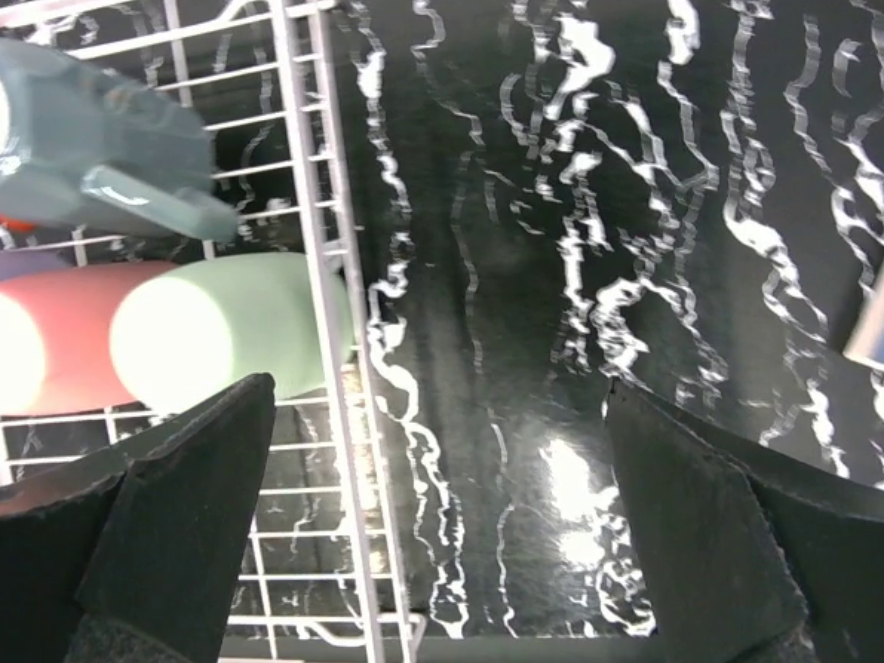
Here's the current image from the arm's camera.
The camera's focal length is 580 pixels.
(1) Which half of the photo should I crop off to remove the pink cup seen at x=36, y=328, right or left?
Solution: left
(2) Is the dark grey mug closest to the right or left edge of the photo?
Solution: left
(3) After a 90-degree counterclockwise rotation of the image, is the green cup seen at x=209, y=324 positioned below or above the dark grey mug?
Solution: above
